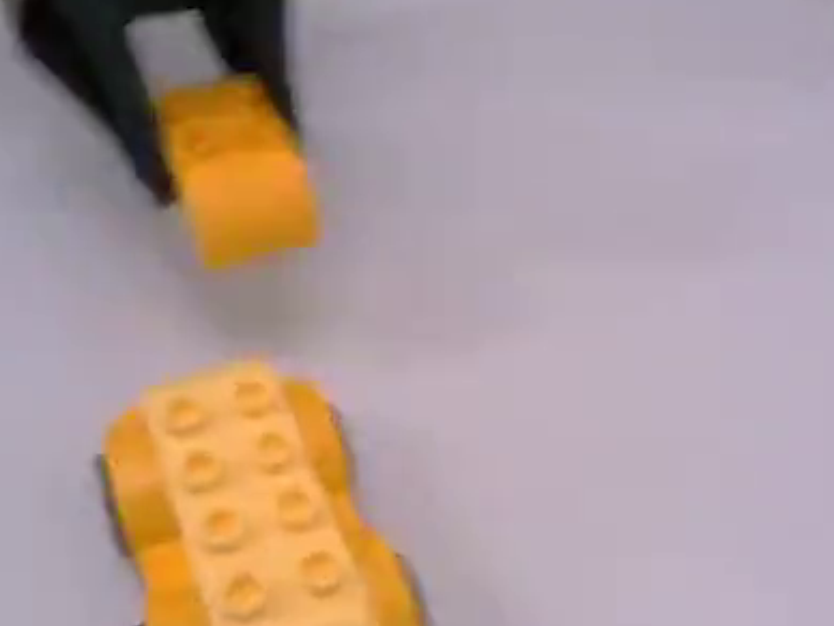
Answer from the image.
Select the object that is smaller in real life: the yellow car at (284, 622) or the yellow block at (235, 160).
Answer:
The yellow block
To reach the yellow block at (235, 160), which vertical direction in the picture must the yellow car at (284, 622) travel?
Answer:
Up
Holding the camera still, in which sideways direction must the yellow block at (235, 160) be moved to be centred in the image?
Answer:
Right
